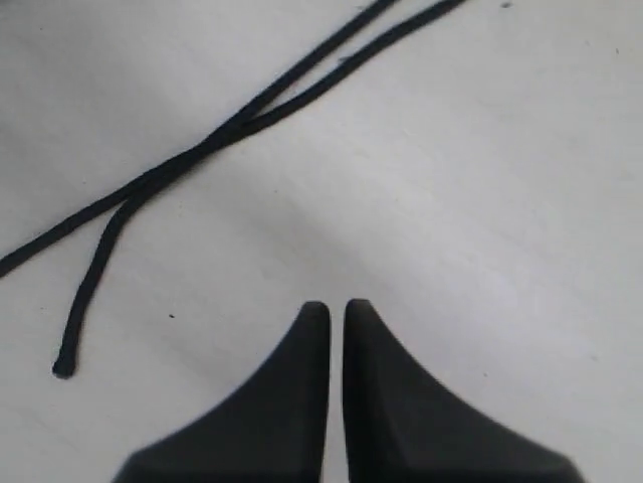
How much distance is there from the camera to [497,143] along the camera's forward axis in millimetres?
251

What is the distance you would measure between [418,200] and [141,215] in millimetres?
138

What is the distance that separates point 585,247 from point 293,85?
17.0 centimetres

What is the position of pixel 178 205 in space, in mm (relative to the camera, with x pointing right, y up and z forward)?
(-70, 7, 245)

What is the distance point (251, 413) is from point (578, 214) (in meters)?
0.236

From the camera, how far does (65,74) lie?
23.7 cm

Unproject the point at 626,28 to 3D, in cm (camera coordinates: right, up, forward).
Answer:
(15.4, 9.6, 25.0)

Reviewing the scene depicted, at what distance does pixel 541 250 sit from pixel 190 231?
17.8 centimetres

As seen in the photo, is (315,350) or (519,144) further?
(519,144)

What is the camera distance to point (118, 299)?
9.71 inches

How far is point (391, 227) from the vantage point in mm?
251

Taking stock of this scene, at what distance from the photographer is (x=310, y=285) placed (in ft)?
0.824

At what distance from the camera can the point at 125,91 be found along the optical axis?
0.239m

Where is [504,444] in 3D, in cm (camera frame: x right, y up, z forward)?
(2.2, -2.7, 6.0)

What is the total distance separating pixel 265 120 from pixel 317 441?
195mm

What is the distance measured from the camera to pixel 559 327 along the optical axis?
259mm

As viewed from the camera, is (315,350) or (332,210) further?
(332,210)

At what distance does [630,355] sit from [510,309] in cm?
6.9

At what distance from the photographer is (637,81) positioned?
0.828 feet

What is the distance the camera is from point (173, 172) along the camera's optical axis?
0.242 meters

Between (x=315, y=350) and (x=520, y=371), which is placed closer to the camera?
(x=315, y=350)
